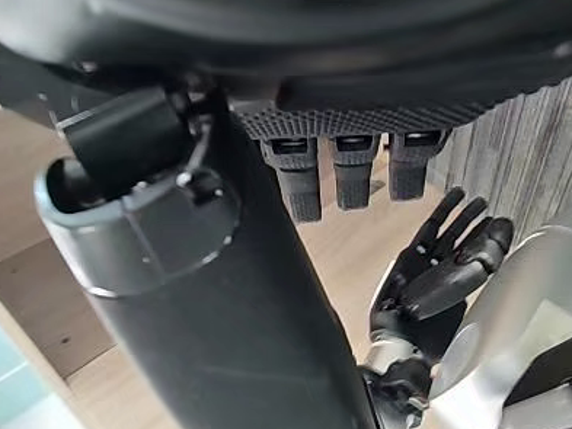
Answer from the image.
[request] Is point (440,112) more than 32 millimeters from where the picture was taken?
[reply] yes
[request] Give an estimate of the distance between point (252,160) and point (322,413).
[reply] 61 millimeters
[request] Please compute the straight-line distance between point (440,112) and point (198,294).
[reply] 47 millimeters
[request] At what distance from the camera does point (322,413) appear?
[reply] 94 millimeters
